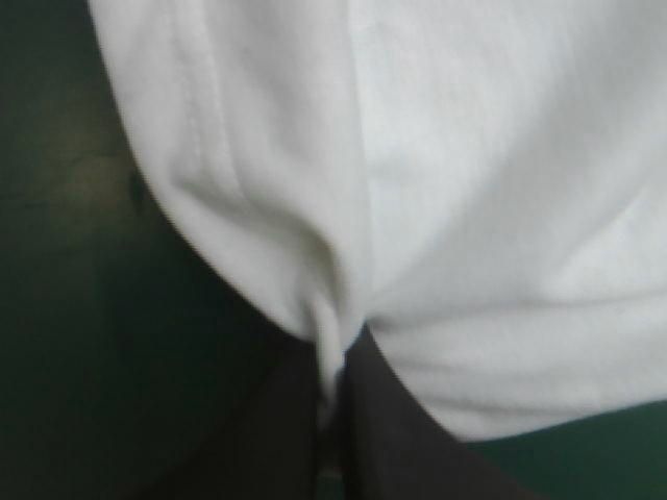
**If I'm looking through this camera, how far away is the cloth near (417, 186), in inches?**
4.5 in

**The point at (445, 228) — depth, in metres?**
0.116 m

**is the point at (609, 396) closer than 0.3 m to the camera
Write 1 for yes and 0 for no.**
1

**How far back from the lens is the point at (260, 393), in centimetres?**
8.6 cm

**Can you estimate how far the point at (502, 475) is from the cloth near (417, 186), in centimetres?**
6.4 cm

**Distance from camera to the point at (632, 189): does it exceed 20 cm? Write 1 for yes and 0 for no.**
0

